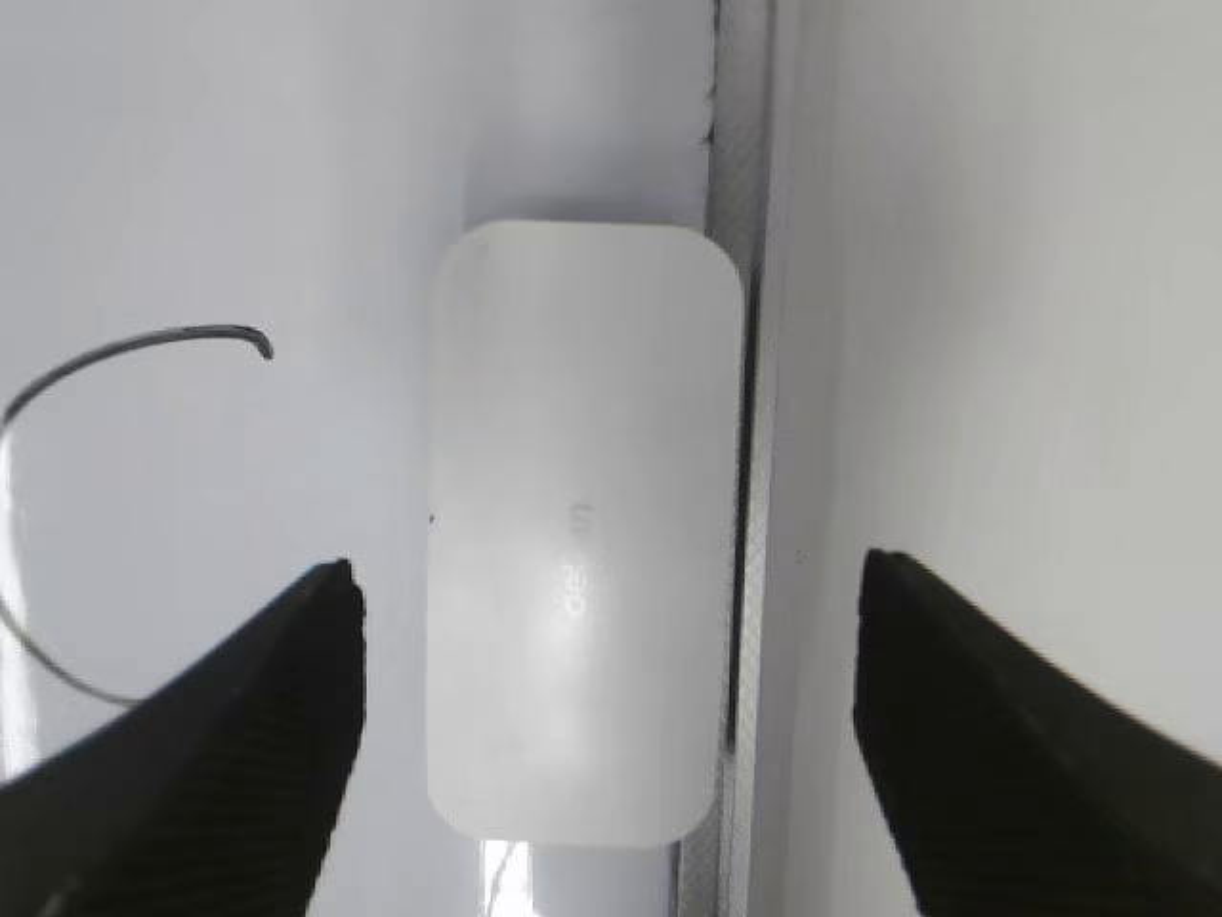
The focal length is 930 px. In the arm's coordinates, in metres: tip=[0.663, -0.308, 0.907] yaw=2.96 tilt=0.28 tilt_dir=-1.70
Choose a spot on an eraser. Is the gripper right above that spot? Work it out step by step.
Eraser: at (583, 537)
Spot straight below the gripper: (604, 482)
Error right in the picture ≈ -0.005 m
Error up in the picture ≈ -0.012 m
Picture right, in the arm's axes = (cos(yaw), sin(yaw)) = (cos(2.96), sin(2.96)) = (-0.984, 0.181)
Picture up, in the arm's axes = (-sin(yaw), cos(yaw)) = (-0.181, -0.984)
Move = error right * picture right + error up * picture up = -0.005 * (-0.984, 0.181) + (-0.012) * (-0.181, -0.984) = (0.007, 0.011) m
Target = tip + move = (0.663, -0.308) + (0.007, 0.011) = (0.670, -0.297) m
Distance to move = sqrt(0.007^2 + 0.011^2) = 0.013 m
Lined up (within 0.02 m)? 0.013 < 0.02, so yes
